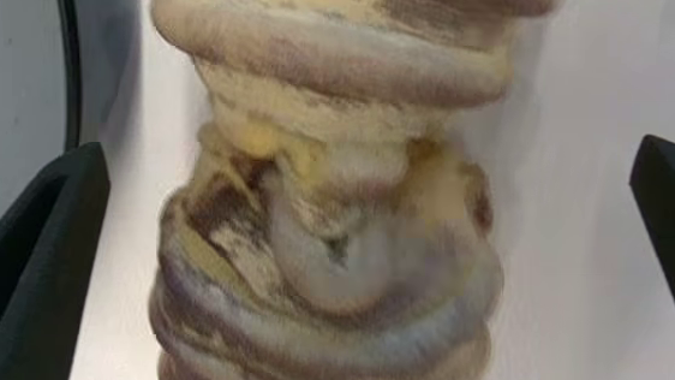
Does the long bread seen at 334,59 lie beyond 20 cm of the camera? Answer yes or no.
No
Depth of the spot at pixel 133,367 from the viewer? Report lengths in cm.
21.0 cm
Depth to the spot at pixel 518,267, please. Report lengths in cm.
17.0 cm
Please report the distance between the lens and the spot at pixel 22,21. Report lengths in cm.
14.2 cm
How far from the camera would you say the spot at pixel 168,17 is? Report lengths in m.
0.110 m
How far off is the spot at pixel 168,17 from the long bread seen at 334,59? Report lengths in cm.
2.6 cm
